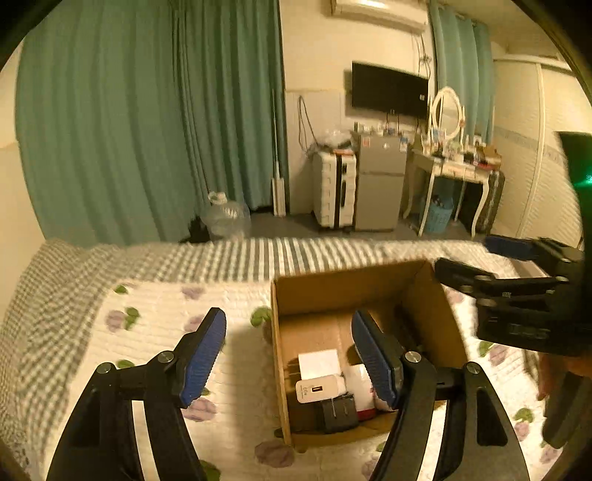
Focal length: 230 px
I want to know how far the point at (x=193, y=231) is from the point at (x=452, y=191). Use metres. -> 2.53 metres
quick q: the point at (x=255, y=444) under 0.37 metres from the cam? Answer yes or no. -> Yes
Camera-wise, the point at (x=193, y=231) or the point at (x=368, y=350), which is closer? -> The point at (x=368, y=350)
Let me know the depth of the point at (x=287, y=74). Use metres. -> 1.48 metres
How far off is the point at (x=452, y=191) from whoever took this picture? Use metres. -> 1.81 metres
